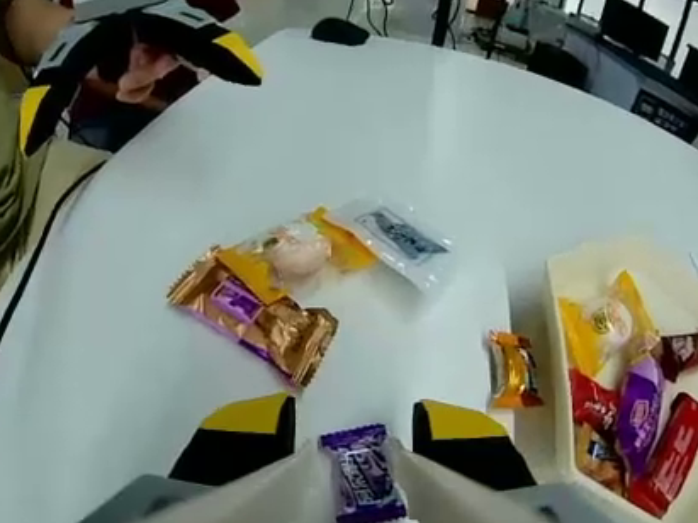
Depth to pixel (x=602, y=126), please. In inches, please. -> roughly 16.6 inches
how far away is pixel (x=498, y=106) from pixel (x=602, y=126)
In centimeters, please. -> roughly 20.5 centimeters
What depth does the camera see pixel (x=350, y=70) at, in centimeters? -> roughly 40.8 centimeters
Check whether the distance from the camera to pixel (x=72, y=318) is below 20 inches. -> yes
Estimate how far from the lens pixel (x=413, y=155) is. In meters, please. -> roughly 0.285 meters
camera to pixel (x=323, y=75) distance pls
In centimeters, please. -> roughly 38.9 centimeters
